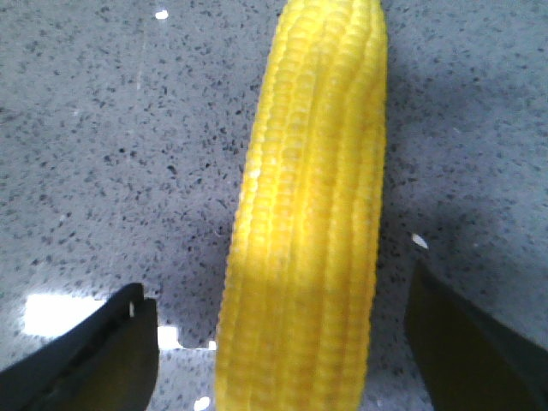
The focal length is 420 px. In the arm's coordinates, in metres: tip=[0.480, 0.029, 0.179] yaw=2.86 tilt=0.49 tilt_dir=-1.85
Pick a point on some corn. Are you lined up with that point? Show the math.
Corn: at (294, 327)
Going straight down, the gripper lands at: (281, 305)
Offset right in the picture: about 0.003 m
Offset up in the picture: about -0.006 m
Picture right, in the arm's axes = (cos(yaw), sin(yaw)) = (cos(2.86), sin(2.86)) = (-0.961, 0.278)
Picture up, in the arm's axes = (-sin(yaw), cos(yaw)) = (-0.278, -0.961)
Move = offset right * picture right + offset up * picture up = 0.003 * (-0.961, 0.278) + (-0.006) * (-0.278, -0.961) = (-0.001, 0.007) m
Target = tip + move = (0.480, 0.029) + (-0.001, 0.007) = (0.479, 0.036) m
Length of the move = sqrt((-0.001)^2 + 0.007^2) = 0.007 m
Lined up (within 0.02 m)? 0.007 < 0.02, so yes
